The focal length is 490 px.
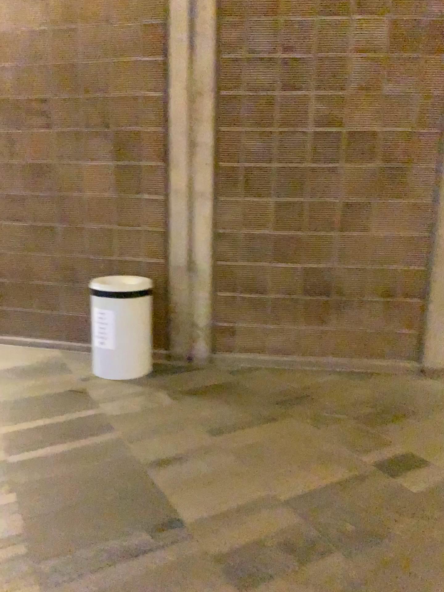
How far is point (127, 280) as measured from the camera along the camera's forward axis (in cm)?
379

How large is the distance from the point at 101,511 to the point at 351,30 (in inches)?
136

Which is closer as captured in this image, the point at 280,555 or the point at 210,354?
the point at 280,555

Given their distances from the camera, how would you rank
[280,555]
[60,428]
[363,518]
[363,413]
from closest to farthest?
1. [280,555]
2. [363,518]
3. [60,428]
4. [363,413]

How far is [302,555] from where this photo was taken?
1901 millimetres

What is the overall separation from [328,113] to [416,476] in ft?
8.35

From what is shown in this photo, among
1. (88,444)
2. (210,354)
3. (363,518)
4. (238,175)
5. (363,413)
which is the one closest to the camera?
(363,518)

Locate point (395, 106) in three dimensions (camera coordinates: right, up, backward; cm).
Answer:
(128, 134, -362)

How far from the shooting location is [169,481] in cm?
236

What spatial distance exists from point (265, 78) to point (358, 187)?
1.06 meters

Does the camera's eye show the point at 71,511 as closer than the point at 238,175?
Yes

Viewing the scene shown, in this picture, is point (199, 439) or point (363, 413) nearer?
point (199, 439)

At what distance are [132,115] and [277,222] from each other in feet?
4.55

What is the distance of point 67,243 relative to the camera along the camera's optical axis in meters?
4.09

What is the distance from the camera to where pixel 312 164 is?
374 cm

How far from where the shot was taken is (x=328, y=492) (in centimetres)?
230

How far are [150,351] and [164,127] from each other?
1.75 metres

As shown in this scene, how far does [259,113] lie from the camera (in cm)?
368

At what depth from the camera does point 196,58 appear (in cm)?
363

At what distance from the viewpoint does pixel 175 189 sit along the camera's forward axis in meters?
3.81

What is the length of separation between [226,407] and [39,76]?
115 inches

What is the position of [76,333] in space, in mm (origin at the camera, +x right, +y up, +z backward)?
(-1253, -377, -4270)

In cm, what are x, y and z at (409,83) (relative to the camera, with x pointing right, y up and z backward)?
(137, 150, -358)
